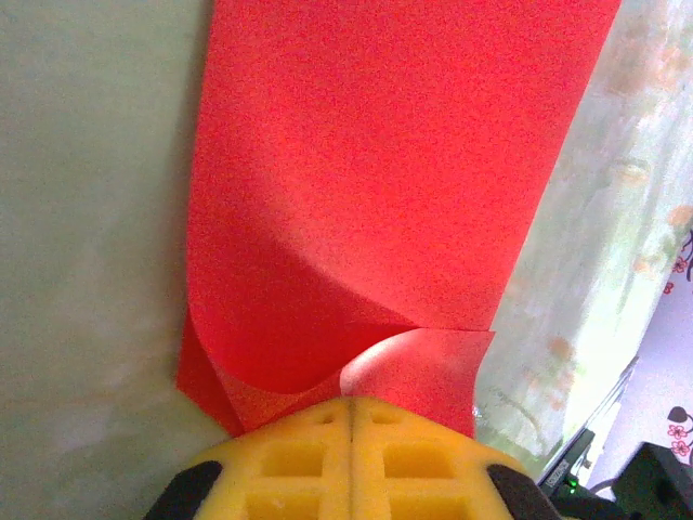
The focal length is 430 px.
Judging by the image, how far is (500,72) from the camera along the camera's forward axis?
9.0 cm

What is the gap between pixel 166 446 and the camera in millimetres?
63

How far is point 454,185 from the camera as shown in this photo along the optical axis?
0.303 feet

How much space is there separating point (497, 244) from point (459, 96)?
49 mm

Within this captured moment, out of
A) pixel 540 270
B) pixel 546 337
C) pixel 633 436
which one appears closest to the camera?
pixel 540 270

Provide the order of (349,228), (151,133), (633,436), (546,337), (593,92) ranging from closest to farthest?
1. (151,133)
2. (349,228)
3. (593,92)
4. (546,337)
5. (633,436)

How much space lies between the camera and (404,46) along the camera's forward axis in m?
0.07

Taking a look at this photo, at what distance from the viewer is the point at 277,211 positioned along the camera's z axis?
0.06 metres

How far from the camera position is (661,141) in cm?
22.5

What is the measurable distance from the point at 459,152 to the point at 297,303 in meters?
0.05

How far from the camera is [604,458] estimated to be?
0.63 metres

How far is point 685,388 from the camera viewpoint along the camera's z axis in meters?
0.55

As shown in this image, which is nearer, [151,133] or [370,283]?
[151,133]

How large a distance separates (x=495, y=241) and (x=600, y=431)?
0.52 metres

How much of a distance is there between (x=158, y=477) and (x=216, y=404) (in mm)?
13

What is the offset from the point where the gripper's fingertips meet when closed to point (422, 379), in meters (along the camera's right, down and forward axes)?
(0.019, 0.002, 0.017)

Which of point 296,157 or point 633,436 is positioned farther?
point 633,436

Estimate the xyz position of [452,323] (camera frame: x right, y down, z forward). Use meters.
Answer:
(0.028, 0.017, 0.114)

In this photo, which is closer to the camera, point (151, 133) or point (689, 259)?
point (151, 133)

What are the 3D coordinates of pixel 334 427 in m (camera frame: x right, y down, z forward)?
(-0.002, 0.030, 0.075)

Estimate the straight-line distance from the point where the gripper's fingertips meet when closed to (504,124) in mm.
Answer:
71

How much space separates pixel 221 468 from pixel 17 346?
0.107 ft

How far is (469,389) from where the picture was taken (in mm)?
135

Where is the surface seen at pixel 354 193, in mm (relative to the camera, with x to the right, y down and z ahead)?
(1, -11, 72)

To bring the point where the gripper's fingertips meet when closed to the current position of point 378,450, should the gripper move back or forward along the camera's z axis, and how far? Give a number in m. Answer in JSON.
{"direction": "back", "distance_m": 0.027}

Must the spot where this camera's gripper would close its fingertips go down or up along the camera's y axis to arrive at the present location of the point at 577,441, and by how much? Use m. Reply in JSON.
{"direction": "down", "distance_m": 0.139}

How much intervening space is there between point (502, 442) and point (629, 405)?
0.52 meters
